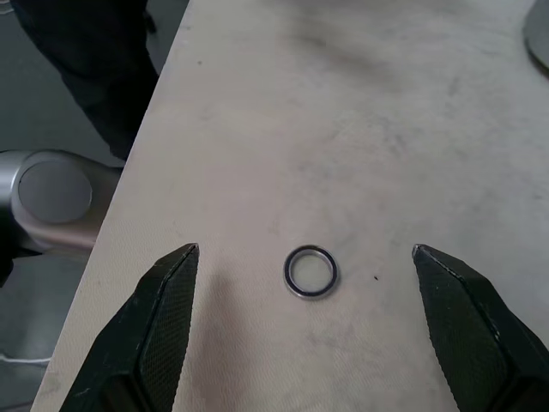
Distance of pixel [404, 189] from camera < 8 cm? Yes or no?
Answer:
No.
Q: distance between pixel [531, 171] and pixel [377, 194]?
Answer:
About 6.8 cm.
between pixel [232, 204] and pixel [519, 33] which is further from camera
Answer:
Pixel [519, 33].
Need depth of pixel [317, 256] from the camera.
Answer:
About 12.7 cm.
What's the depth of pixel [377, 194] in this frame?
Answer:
About 14.0 cm.
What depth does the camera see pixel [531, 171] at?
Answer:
About 14.4 cm.
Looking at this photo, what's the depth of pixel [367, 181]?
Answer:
About 14.4 cm.
